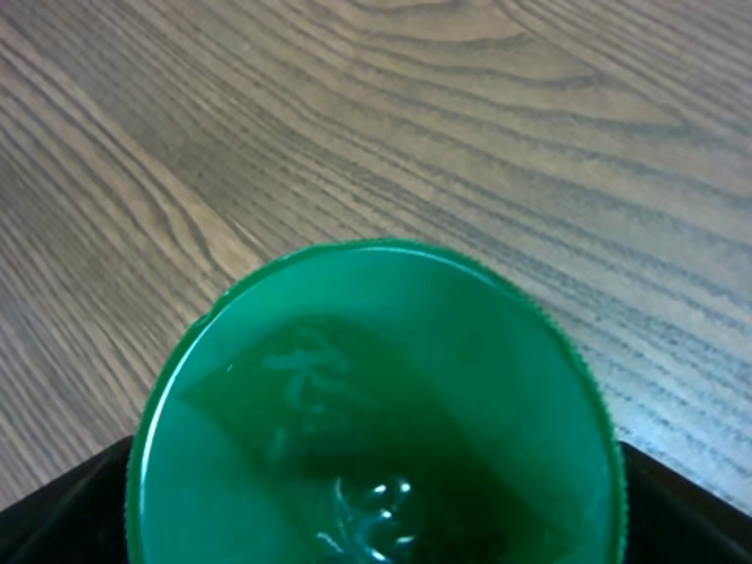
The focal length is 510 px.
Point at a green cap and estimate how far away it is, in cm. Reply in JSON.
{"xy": [378, 430], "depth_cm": 8.4}
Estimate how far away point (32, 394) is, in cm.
16.8
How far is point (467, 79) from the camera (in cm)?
17.9
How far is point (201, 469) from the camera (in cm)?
7.6
